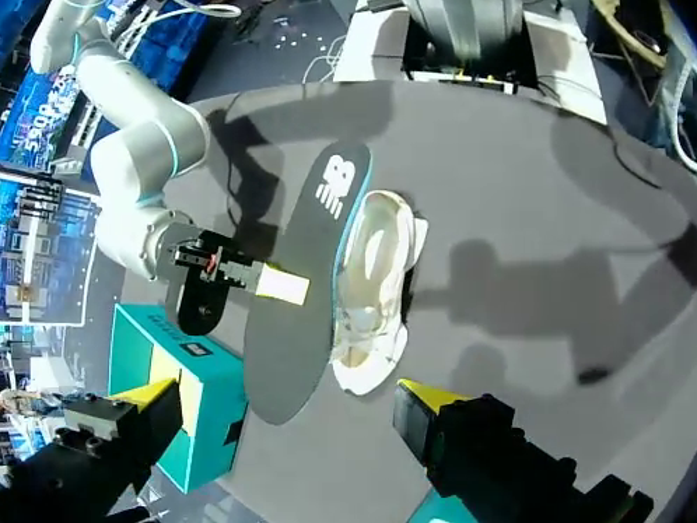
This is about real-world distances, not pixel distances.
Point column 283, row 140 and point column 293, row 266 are 42 centimetres apart.
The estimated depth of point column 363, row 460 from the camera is 43 centimetres.
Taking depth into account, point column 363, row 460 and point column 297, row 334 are 35 centimetres apart.
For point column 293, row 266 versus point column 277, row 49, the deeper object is point column 277, row 49.
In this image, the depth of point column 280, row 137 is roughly 58 centimetres.
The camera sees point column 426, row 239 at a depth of 45 centimetres.
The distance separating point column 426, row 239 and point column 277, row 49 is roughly 203 centimetres.
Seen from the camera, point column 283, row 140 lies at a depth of 57 centimetres.
